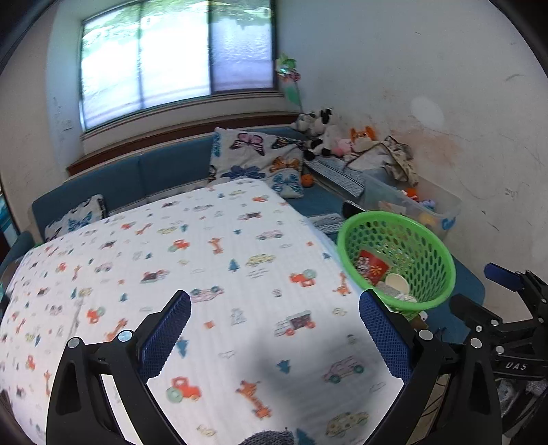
(1) depth from camera for the surface at (x=184, y=108)
Options: 796 millimetres | 3031 millimetres | 1554 millimetres
Solution: 1554 millimetres
(2) Does the camera see the surface at (x=183, y=84) from a shorter distance than the surface at (x=273, y=232)?
Options: Yes | No
Solution: No
(3) What's the z-distance of the surface at (x=192, y=241) from the camera?
Options: 258 millimetres | 652 millimetres | 1036 millimetres | 410 millimetres
Solution: 410 millimetres
(4) Is the surface at (x=127, y=185) less than 2000 millimetres out from the lens?
Options: No | Yes
Solution: Yes
(5) Is the gap between the camera and the surface at (x=290, y=346) smaller than 400 millimetres?
Options: Yes | No
Solution: Yes
